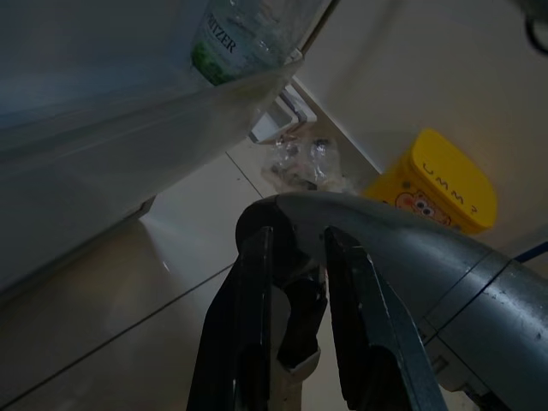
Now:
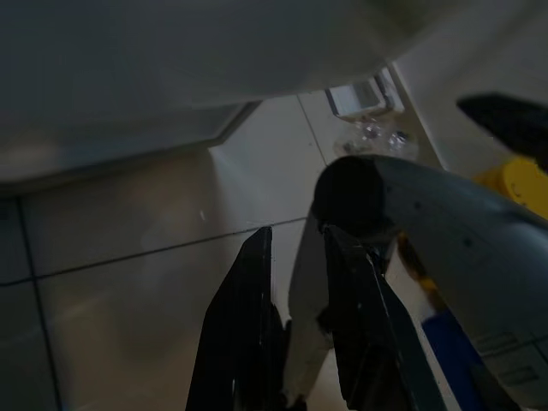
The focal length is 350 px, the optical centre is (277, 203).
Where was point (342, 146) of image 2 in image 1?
[269, 170]
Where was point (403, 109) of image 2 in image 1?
[316, 117]
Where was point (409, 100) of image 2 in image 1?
[319, 107]
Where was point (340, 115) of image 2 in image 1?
[260, 141]
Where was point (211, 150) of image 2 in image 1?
[142, 219]
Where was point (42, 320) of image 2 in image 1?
out of view
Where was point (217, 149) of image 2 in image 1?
[148, 216]
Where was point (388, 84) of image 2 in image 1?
[295, 100]
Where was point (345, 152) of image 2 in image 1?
[274, 175]
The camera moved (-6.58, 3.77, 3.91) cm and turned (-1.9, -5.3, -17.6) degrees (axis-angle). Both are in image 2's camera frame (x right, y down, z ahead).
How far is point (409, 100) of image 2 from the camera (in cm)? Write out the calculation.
Same point in image 1: (319, 107)
Lens distortion: small
With the camera's turn undone = (319, 107) rotated by (1.9, 5.3, 17.6) degrees = (382, 115)
Disparity in x = 382 - 409 = -27 px
Pixels from centre = 382 - 277 = 105 px
Depth = (focal length × move right - pixels from centre × move ahead) / disparity = (350 × (-6.58) - 105 × 3.91) / (-27) = (-2303 - 410.55) / (-27) = -2713.55 / (-27) = 100.5 cm
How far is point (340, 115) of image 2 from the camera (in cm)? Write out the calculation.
Same point in image 1: (260, 141)
Lens distortion: small
With the camera's turn undone = (260, 141) rotated by (1.9, 5.3, 17.6) degrees = (313, 132)
Disparity in x = 313 - 340 = -27 px
Pixels from centre = 313 - 277 = 36 px
Depth = (focal length × move right - pixels from centre × move ahead) / disparity = (350 × (-6.58) - 36 × 3.91) / (-27) = (-2303 - 140.76) / (-27) = -2443.76 / (-27) = 90.5 cm
